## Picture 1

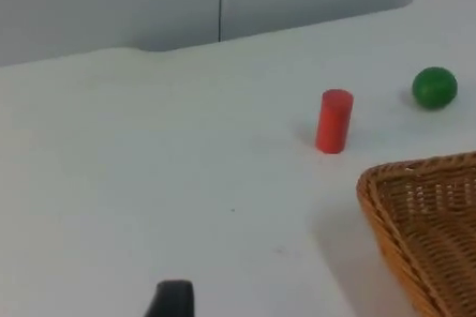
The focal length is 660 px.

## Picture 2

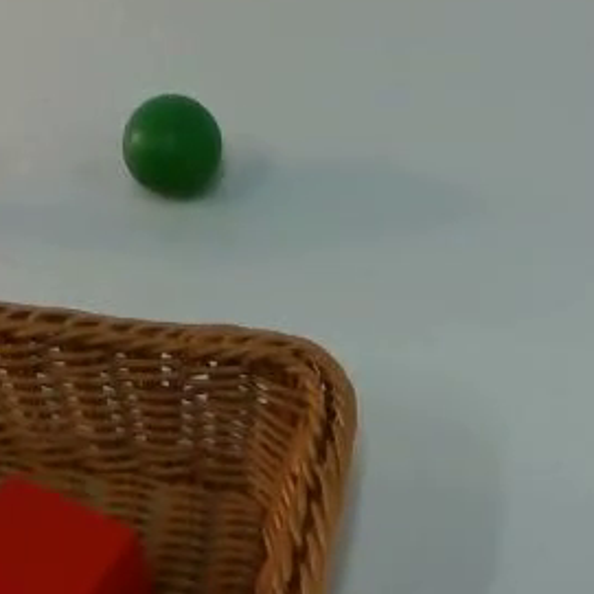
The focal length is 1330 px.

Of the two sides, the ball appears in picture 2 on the left.
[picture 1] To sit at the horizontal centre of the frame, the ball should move left.
